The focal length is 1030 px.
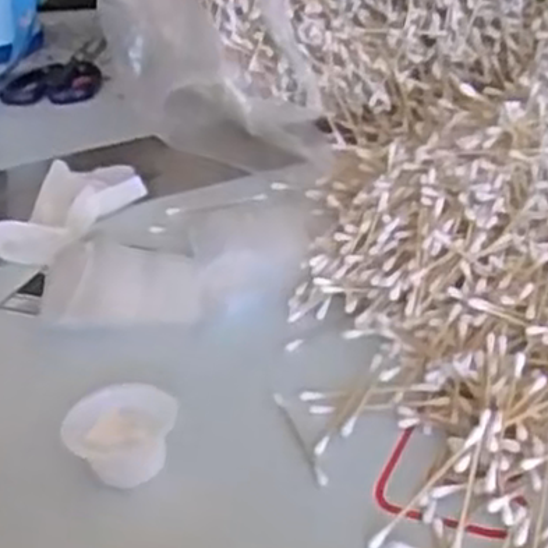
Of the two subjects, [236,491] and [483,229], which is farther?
[483,229]

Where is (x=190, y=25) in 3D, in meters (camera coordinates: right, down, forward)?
(-0.064, -0.189, 0.781)

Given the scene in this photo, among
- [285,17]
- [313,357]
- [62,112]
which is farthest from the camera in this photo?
[62,112]

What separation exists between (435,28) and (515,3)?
0.263 feet

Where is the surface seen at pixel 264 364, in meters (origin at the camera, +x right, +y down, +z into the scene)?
(-0.005, 0.049, 0.575)

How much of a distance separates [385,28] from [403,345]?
1.007 ft

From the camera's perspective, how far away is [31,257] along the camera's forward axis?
0.690m

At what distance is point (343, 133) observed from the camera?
31.59 inches

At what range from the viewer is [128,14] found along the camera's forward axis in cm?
79.5

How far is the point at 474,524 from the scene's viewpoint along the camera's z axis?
458 mm

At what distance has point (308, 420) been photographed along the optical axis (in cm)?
52.9

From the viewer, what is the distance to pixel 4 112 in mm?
953

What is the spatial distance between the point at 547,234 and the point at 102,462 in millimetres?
286

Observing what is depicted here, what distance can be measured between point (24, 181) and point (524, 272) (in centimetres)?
44.5

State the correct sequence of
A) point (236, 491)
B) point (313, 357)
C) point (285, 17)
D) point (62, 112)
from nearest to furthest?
point (236, 491) → point (313, 357) → point (285, 17) → point (62, 112)

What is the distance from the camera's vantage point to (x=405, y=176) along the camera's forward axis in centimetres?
61.4

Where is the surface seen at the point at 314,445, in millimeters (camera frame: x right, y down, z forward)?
(20, 83, 511)

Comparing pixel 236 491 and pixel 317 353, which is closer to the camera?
pixel 236 491

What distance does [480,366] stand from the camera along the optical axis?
1.681 feet

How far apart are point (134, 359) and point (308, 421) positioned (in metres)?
0.117

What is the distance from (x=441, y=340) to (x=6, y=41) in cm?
67.4

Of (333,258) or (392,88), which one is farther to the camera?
(392,88)

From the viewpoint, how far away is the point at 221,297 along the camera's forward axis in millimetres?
621
